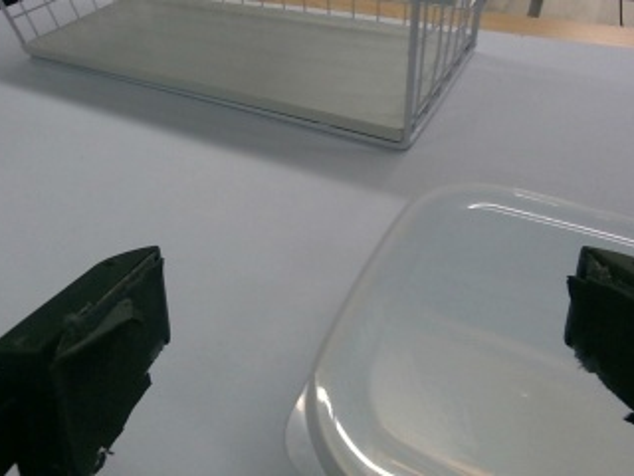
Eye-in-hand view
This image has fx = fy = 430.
Depth check: which is nearer the camera, the spot at pixel (115,205) or the spot at pixel (424,237)?
=> The spot at pixel (424,237)
How far into the scene is the spot at pixel (123,74), counting from the camera?
=> 36.6 cm
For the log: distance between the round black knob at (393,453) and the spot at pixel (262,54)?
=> No round black knob in this image
